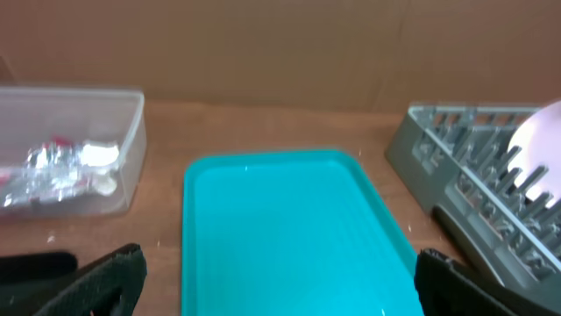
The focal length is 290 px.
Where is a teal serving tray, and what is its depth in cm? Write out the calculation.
Pixel: (299, 250)
Opposite edges: (182, 233), (401, 233)
Apparent span = 401 - 182 = 219 px
Physical span ≈ 30.6 cm
Distance = focal length * physical span / apparent span = 290 * 30.6 / 219 = 40.5 cm
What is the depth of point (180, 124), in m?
0.577
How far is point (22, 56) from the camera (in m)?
0.554
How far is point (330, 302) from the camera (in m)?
0.334
